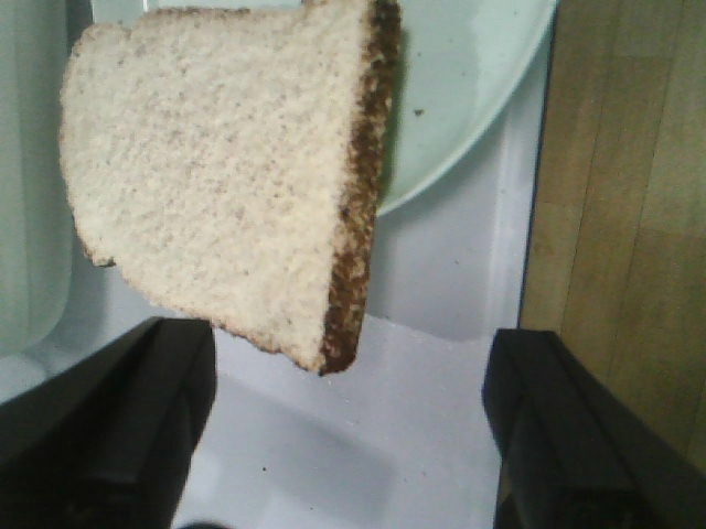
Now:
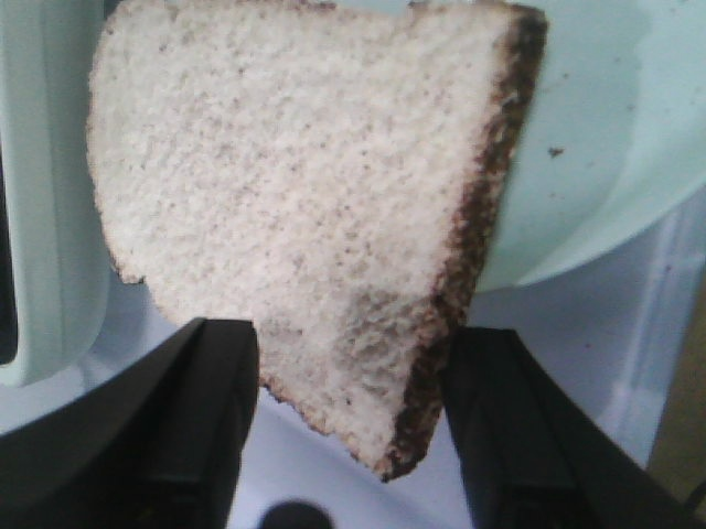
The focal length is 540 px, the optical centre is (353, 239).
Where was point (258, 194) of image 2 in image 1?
[204, 166]
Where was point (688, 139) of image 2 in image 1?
[495, 85]
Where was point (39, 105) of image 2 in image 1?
[16, 115]
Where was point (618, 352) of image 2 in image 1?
[483, 265]
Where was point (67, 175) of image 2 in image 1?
[40, 176]
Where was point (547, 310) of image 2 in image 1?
[431, 241]
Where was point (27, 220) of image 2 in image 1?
[5, 213]
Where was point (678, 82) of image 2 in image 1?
[491, 49]
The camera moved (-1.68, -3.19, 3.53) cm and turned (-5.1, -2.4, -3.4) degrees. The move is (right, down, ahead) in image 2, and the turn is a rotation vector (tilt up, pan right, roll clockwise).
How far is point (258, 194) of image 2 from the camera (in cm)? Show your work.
Match in image 1: (204, 166)
Lens distortion: small
Without the rotation = (204, 166) rotated by (5.1, 2.4, 3.4) degrees = (232, 109)
Disparity in y = 109 - 194 = -85 px
Pixels from centre = 109 - 239 = -130 px
Depth = (focal length * move down - pixels from centre * move ahead) / disparity = (540 * (-3.19) - (-130) * 3.53) / (-85) = (-1722.6 - (-458.9)) / (-85) = -1263.7 / (-85) = 14.9 cm
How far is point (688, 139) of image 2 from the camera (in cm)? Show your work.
Match in image 1: (495, 85)
Lens distortion: small
Without the rotation = (495, 85) rotated by (5.1, 2.4, 3.4) degrees = (535, 39)
Disparity in x = 535 - 688 = -153 px
Pixels from centre = 535 - 353 = 182 px
Depth = (focal length * move right - pixels from centre * move ahead) / disparity = (540 * (-1.68) - 182 * 3.53) / (-153) = (-907.2 - 642.46) / (-153) = -1549.66 / (-153) = 10.1 cm
